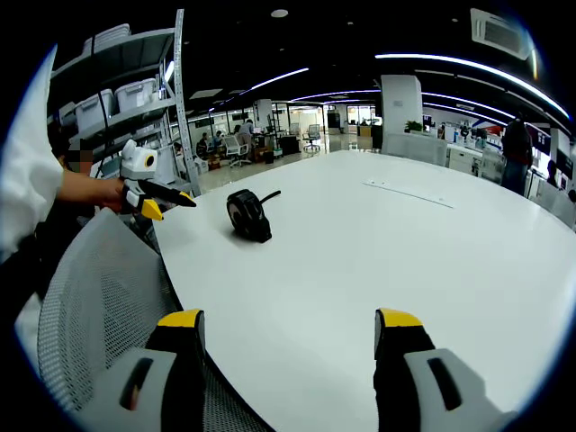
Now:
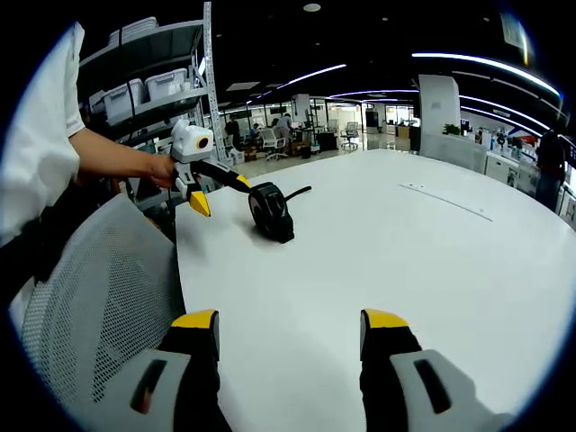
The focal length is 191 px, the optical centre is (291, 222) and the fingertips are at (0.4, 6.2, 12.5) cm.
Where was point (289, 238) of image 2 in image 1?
[267, 238]
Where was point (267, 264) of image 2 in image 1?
[251, 262]
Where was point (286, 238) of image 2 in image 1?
[265, 238]
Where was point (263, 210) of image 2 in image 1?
[242, 214]
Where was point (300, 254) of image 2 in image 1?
[279, 254]
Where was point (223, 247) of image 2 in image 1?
[206, 250]
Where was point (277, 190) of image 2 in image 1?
[254, 195]
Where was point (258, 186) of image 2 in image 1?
[236, 194]
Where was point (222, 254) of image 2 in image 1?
[208, 257]
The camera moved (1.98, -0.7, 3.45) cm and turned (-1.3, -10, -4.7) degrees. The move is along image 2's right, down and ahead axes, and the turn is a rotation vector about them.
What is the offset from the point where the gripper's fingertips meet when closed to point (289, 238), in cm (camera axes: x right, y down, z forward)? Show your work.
In image 1: (267, 238)
Lens distortion: too large to triangulate
Depth ≈ 31.2 cm
Right of the camera = (x - centre x) × depth / focal length = (289 - 291) × 31.2 / 191 = -0.3 cm
Down from the camera = (y - centre y) × depth / focal length = (238 - 222) × 31.2 / 191 = 2.6 cm
Offset = (right, down, depth) - fingertips = (-0.3, 2.6, 31.2) - (0.4, 6.2, 12.5) = (-0.7, -3.6, 18.7) cm
Between the fingers? no
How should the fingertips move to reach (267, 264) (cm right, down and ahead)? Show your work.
In image 1: (251, 262)
Lens distortion: small
Without the rotation = (251, 262) rotated by (1.3, 10, 4.7) degrees = (282, 255)
Disparity in x = 282 - 267 = 15 px
Pixels from centre = 282 - 291 = -9 px
Depth = (focal length × move right - pixels from centre × move ahead) / disparity = (191 × 1.98 - (-9) × 3.45) / 15 = (378.18 - (-31.05)) / 15 = 409.23 / 15 = 27.3 cm
Right of the camera = (x - centre x) × depth / focal length = (267 - 291) × 27.3 / 191 = -3.4 cm
Down from the camera = (y - centre y) × depth / focal length = (264 - 222) × 27.3 / 191 = 6.0 cm
Offset = (right, down, depth) - fingertips = (-3.4, 6.0, 27.3) - (0.4, 6.2, 12.5) = (-3.8, -0.2, 14.8) cm
Between the fingers? no
